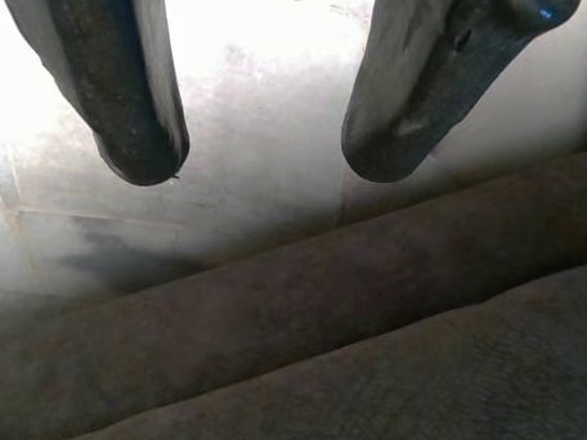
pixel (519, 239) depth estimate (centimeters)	39.9
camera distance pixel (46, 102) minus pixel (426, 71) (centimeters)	35.2
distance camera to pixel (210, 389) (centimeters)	33.5
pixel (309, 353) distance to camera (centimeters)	34.9
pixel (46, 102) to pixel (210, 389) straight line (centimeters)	27.9
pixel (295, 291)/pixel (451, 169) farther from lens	pixel (451, 169)
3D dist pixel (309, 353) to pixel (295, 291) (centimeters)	6.0
